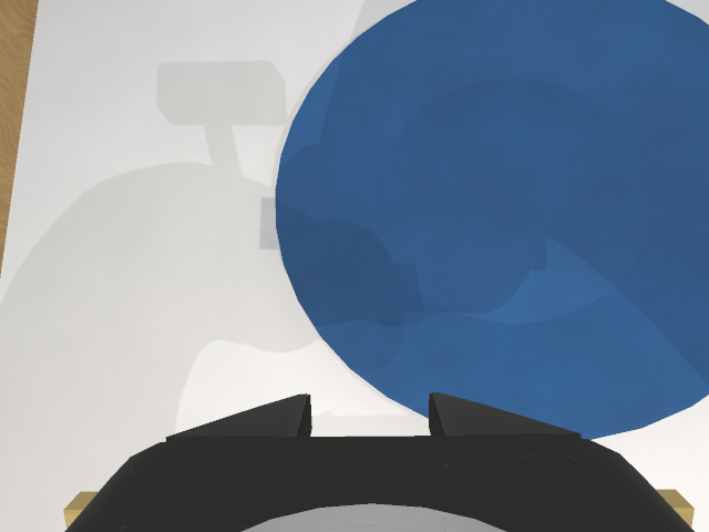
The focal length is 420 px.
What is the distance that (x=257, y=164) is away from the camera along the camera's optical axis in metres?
0.266

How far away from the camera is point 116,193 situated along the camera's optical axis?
0.924ft

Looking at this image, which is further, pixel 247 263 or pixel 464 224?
pixel 247 263

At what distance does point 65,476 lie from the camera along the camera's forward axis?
0.238 metres

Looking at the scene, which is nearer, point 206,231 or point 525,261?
point 525,261

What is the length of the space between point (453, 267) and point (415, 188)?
51 mm

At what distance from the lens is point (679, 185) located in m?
0.208

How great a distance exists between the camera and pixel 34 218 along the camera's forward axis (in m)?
0.289

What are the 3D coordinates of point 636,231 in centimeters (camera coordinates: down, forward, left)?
(-1.8, 21.0, -14.2)

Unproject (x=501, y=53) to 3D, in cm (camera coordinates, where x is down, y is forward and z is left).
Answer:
(-12.4, 24.4, -8.6)

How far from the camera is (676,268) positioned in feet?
0.648

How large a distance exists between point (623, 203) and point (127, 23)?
0.364 m

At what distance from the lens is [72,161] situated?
296mm

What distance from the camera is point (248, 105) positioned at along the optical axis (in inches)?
10.99

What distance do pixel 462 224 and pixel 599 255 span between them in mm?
69

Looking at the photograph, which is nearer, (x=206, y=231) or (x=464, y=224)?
(x=464, y=224)

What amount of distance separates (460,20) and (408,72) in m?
0.042
